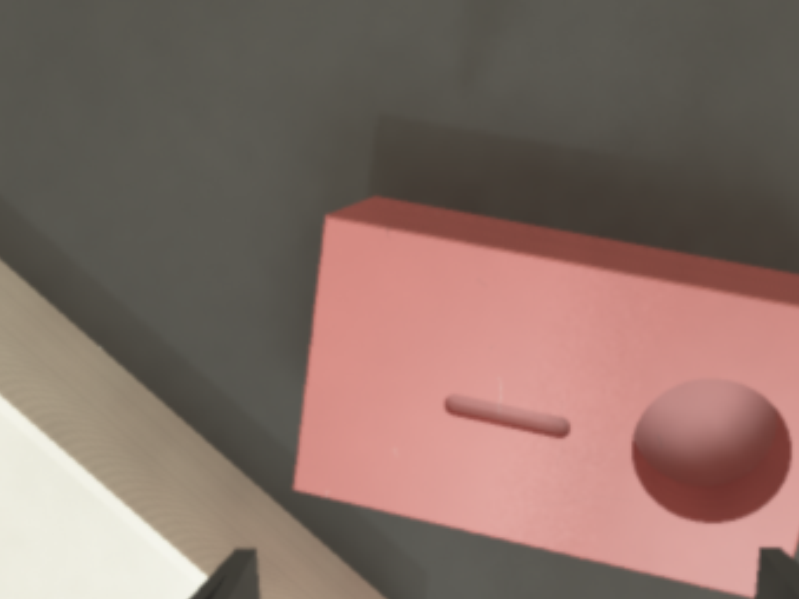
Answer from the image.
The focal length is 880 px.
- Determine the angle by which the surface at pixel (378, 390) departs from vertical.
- Approx. 90°
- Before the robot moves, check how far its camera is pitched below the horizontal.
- Approx. 71°
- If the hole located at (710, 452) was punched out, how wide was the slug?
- Approx. 0.032 metres
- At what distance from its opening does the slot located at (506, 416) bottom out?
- Approx. 0.003 metres
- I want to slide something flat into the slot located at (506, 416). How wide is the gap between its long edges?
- Approx. 0.005 metres
